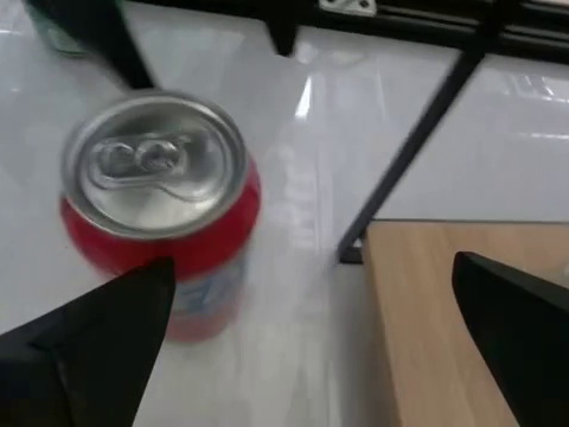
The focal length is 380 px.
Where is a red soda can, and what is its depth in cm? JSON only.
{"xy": [161, 201], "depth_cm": 10.5}
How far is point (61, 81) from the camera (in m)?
0.277
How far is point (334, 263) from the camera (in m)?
0.235
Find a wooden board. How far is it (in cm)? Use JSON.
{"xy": [443, 387], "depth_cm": 16.4}
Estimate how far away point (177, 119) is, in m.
0.115
